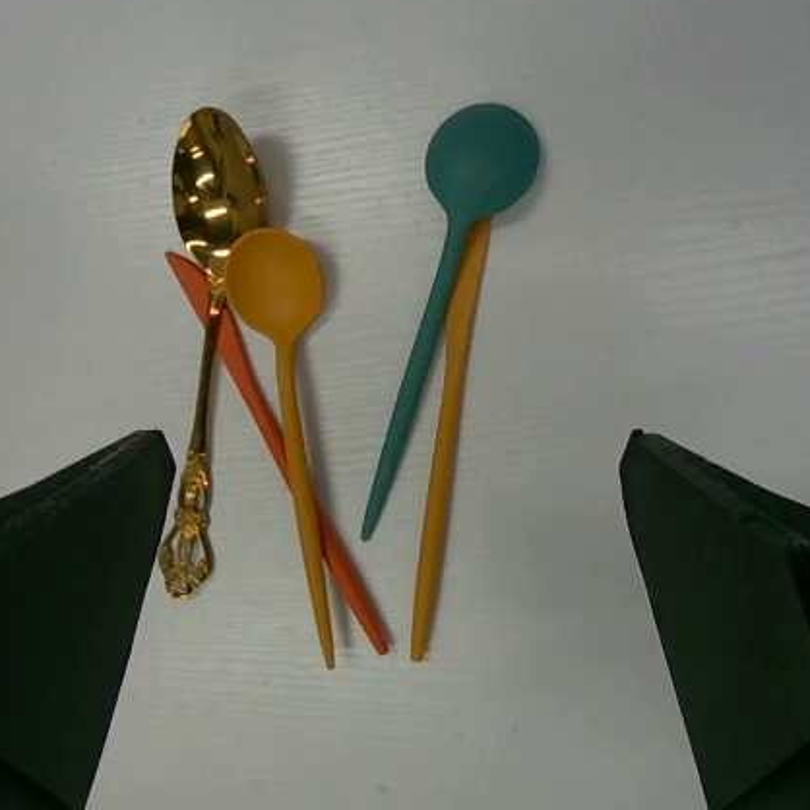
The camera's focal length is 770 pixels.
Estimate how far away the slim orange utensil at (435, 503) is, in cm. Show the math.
True span ≈ 17.1 cm
Endpoints: (413, 659), (475, 224)
Span in the image = sqrt((475 - 413)^2 + (659 - 224)^2) = 439 px
Depth = focal length * true span / span in the image = 770 * 17.1 / 439 = 30.0 cm
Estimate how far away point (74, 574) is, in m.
0.107
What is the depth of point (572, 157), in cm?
27.8
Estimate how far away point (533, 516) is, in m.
0.288
